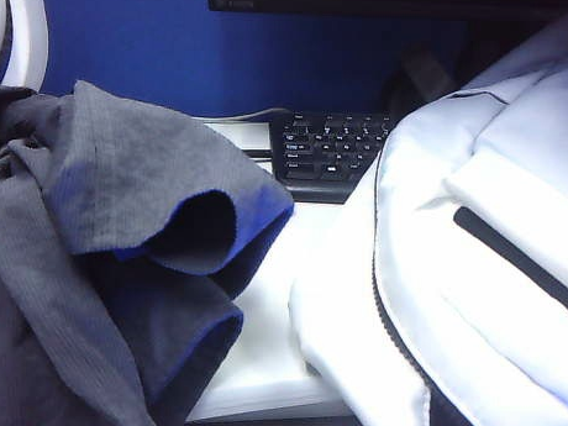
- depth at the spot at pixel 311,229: 40.2 cm
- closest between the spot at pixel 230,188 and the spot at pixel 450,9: The spot at pixel 230,188
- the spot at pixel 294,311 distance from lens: 27.6 cm
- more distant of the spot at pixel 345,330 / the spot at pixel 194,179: The spot at pixel 345,330
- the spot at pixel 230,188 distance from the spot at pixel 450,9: 38.9 cm
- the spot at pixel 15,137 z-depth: 28.8 cm
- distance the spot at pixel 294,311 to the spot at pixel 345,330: 3.2 cm
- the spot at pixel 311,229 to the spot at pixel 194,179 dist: 20.4 cm
